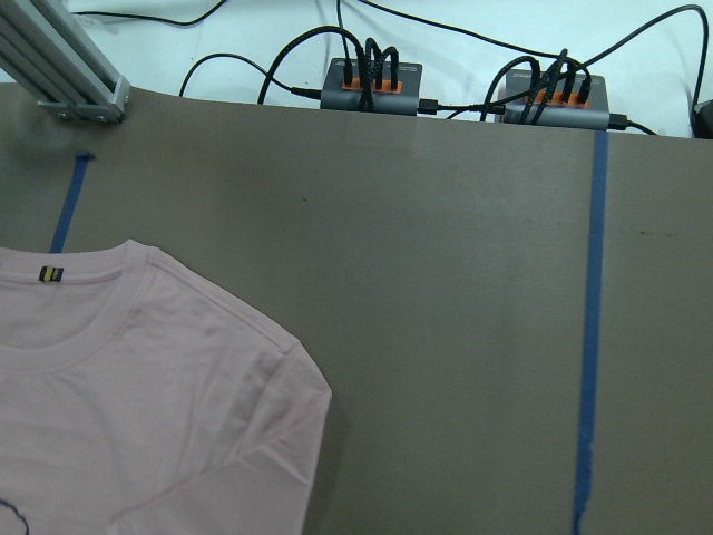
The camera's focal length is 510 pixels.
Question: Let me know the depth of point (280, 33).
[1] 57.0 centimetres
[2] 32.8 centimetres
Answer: [1]

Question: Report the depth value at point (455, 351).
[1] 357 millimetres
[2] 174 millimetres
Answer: [1]

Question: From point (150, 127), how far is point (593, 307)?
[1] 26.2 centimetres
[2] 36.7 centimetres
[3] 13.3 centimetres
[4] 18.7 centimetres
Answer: [2]

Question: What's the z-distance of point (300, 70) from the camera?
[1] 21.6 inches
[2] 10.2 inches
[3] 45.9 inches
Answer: [1]

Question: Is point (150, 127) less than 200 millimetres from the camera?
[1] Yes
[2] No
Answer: [2]

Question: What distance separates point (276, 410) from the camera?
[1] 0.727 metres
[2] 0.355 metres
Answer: [2]

